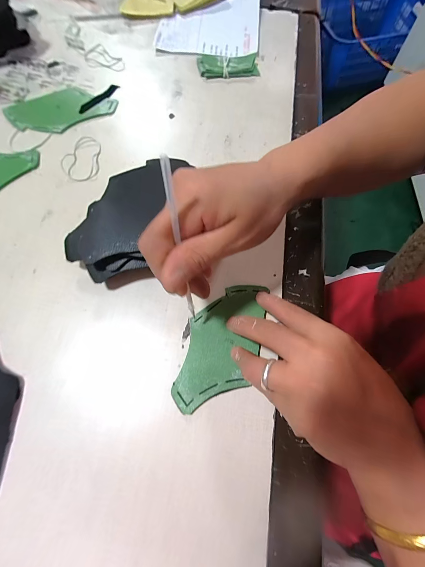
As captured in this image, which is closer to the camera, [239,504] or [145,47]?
[239,504]

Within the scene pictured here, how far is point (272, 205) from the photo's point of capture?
177 millimetres

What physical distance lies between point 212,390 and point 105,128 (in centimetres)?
33.4

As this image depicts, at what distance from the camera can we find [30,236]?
282 millimetres

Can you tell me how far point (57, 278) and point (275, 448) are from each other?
0.258m

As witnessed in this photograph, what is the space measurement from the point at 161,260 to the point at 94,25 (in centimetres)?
46.4

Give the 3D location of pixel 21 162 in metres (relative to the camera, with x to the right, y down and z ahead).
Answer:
(-0.220, -0.137, 0.321)

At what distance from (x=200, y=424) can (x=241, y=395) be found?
4.1cm

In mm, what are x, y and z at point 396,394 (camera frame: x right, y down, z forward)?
(123, 75, 157)

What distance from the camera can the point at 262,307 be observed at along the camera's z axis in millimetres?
233

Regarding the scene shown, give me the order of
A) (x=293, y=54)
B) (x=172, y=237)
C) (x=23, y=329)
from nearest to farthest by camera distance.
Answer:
(x=172, y=237), (x=23, y=329), (x=293, y=54)

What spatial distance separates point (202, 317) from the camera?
0.776ft

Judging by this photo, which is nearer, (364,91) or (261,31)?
(261,31)

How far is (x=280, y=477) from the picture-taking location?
191 mm

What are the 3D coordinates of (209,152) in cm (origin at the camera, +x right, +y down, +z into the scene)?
(-0.1, -15.4, 32.0)

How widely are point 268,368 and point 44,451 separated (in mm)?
194

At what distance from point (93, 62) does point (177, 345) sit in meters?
0.411

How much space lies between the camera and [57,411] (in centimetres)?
21.4

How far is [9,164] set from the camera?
0.320 m

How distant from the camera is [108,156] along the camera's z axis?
12.67 inches

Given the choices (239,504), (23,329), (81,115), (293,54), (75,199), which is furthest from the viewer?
(293,54)

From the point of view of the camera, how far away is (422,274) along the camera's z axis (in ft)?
0.541
